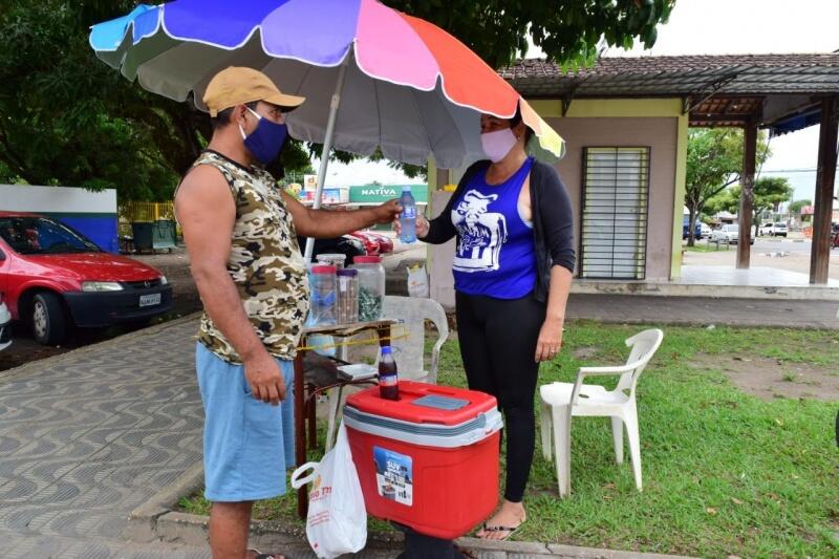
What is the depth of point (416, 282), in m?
4.398
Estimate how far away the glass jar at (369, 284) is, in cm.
310.4
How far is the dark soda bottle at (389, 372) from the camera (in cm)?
250.6
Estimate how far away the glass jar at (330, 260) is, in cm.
317.0
